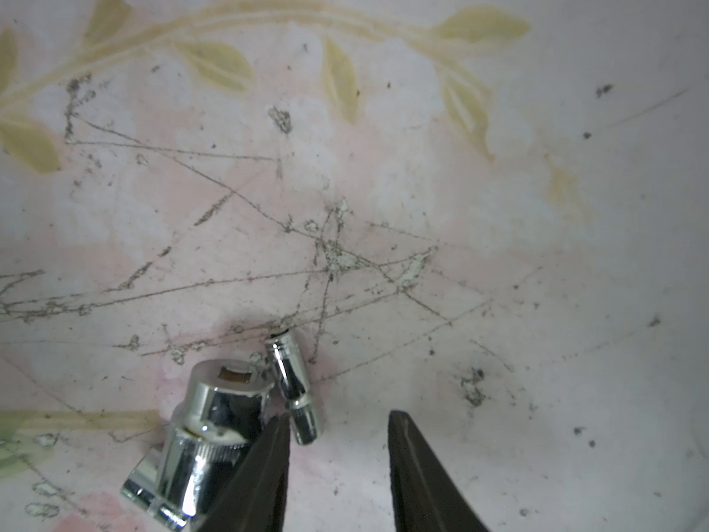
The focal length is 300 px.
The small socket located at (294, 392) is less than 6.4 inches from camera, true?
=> Yep
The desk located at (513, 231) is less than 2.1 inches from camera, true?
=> Nope
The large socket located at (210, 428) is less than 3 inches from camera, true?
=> Nope
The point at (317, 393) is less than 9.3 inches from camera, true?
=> Yep
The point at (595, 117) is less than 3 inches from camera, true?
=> Nope
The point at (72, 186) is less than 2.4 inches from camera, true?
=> Nope
